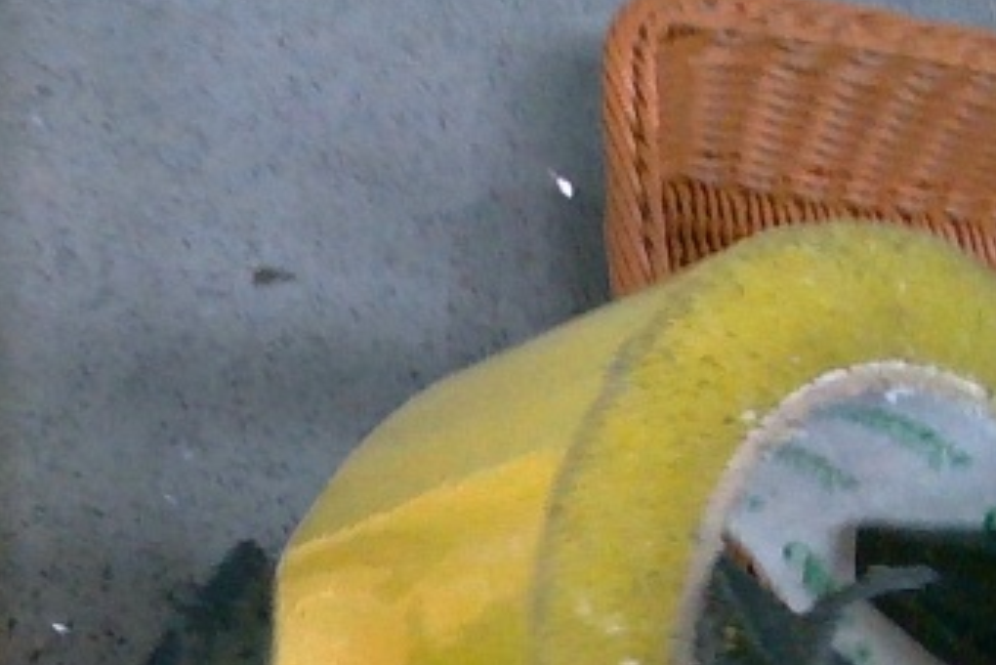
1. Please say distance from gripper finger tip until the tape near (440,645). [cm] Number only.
0.7
